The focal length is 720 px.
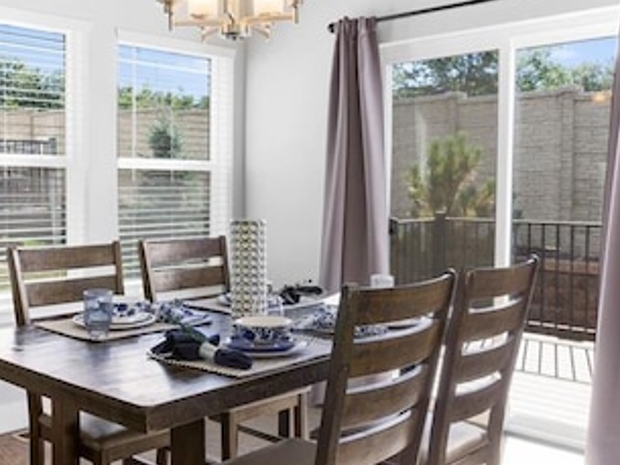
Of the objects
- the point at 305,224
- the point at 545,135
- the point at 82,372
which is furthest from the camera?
the point at 305,224

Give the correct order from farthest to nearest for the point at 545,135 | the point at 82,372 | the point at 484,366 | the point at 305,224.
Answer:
the point at 305,224, the point at 545,135, the point at 484,366, the point at 82,372

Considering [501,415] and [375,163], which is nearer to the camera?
[501,415]

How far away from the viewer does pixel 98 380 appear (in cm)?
174

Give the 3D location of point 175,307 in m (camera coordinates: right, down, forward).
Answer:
(-0.49, 0.27, 2.59)

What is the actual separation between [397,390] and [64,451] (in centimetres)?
107

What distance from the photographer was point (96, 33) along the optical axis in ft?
12.7

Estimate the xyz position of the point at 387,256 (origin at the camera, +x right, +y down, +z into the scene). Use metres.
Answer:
(0.42, 0.13, 4.07)

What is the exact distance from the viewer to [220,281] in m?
3.12

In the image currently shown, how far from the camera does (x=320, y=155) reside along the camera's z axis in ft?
14.5

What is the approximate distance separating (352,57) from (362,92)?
0.21m

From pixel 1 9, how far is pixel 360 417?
284 cm

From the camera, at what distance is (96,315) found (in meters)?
2.17

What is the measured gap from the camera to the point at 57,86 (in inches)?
149

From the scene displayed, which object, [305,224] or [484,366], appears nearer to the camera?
[484,366]

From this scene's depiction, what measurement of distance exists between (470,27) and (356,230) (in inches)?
48.7

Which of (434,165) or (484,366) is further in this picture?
(434,165)

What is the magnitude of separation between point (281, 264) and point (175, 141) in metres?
1.04

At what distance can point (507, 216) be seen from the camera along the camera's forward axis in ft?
12.4

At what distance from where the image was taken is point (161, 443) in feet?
8.21

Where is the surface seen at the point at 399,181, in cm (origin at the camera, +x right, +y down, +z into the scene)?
(50, -30, 417)

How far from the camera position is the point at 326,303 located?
2.74m

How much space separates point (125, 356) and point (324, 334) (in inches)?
24.8
